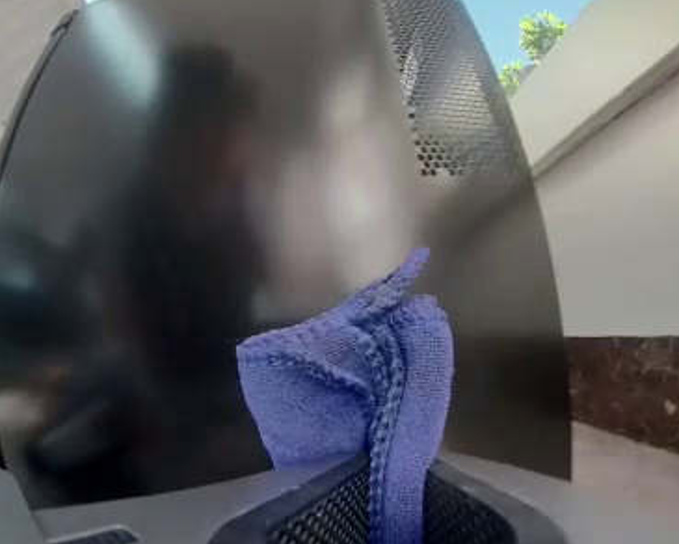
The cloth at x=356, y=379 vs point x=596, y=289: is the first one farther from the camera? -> no
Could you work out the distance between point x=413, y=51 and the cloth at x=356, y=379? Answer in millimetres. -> around 182 millimetres
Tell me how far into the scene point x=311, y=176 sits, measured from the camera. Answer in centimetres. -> around 12.8 centimetres
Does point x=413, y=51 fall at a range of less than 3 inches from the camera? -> no
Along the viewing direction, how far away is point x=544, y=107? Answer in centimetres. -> around 23.1 centimetres
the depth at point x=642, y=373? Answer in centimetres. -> around 15.0 centimetres
